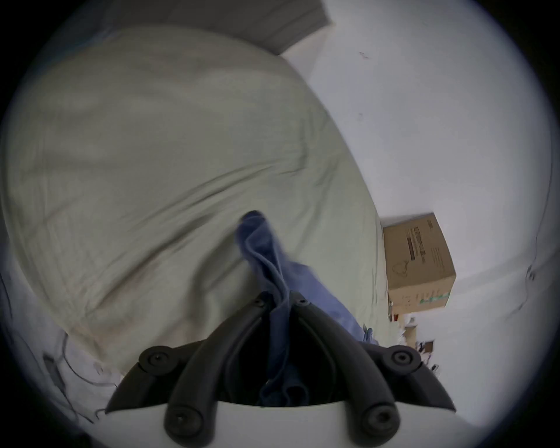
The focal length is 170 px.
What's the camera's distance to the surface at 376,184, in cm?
around 104.3 cm
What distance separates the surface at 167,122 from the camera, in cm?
around 12.5 cm
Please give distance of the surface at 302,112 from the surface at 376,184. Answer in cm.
around 87.0 cm
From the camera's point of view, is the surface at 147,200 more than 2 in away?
yes
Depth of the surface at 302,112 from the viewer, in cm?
around 44.0 cm
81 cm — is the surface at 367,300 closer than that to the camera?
yes
